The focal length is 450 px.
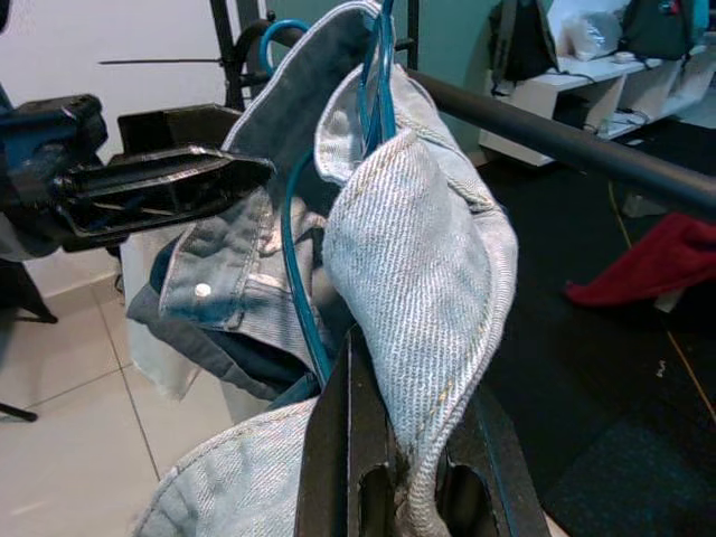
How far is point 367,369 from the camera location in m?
0.078

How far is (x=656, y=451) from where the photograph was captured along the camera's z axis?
935 mm

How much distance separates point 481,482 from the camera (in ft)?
0.210

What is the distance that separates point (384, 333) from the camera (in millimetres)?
73

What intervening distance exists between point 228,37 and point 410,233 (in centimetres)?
55.9

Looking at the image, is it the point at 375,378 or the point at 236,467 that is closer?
the point at 375,378

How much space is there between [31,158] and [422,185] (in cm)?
17.7

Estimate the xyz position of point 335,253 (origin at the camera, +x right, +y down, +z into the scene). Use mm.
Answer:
(-4, -2, 83)

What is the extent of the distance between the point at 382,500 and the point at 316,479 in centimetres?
1.0

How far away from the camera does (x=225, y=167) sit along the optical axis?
0.585 feet

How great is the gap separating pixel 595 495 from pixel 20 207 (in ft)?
3.509

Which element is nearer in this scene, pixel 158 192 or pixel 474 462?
pixel 474 462

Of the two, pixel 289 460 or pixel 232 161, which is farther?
pixel 232 161

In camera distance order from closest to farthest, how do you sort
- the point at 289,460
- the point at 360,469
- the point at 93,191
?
the point at 360,469
the point at 289,460
the point at 93,191

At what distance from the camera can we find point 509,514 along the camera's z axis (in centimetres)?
6.2

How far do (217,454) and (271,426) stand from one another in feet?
0.047

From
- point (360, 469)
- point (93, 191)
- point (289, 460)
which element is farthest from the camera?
point (93, 191)

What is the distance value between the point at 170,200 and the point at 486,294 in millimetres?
141

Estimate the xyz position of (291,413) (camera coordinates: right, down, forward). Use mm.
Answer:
(-16, 36, 109)

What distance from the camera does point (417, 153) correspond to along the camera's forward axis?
0.081m

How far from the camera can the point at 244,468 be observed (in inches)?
4.16

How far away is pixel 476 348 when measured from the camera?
2.88 inches

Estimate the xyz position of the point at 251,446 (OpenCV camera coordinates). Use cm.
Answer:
(-2.6, 4.4, 10.7)
